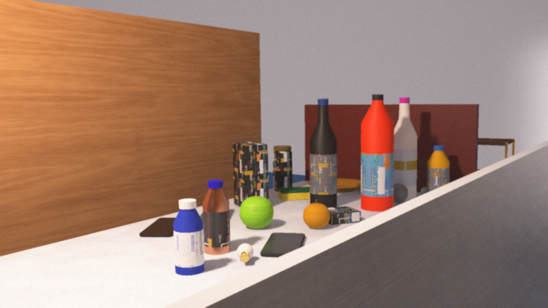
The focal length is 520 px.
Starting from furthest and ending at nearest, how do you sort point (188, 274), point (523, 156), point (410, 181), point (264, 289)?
point (410, 181) > point (523, 156) > point (188, 274) > point (264, 289)

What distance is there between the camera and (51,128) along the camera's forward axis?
132.3cm

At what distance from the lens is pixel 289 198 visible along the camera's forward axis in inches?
61.00

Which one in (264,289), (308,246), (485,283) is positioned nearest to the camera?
(264,289)

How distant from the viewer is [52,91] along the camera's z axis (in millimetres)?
1322

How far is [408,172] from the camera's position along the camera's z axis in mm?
1525

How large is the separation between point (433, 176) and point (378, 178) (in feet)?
0.799

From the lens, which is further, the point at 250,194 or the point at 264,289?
the point at 250,194

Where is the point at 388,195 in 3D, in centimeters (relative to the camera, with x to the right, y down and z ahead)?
(30.6, 11.2, 138.8)

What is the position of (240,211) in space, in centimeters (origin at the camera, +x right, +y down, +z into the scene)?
(-7.9, 13.4, 121.7)

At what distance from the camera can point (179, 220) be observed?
35.63 inches

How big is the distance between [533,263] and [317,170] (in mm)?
567

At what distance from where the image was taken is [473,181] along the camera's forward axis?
0.722 metres

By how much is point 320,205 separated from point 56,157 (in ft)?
2.261

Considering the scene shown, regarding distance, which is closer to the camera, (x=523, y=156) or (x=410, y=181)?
(x=523, y=156)

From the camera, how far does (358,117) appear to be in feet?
5.866

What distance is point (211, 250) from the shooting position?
102.6 cm

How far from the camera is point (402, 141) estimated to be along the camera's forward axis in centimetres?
151.8

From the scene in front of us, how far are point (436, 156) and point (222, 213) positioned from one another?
2.547 ft

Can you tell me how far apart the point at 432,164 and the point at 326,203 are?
35.1 centimetres

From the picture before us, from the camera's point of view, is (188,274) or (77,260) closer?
(188,274)

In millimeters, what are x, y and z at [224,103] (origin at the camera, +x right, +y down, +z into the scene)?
(-177, -179, 1842)

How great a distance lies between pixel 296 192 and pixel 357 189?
264 mm
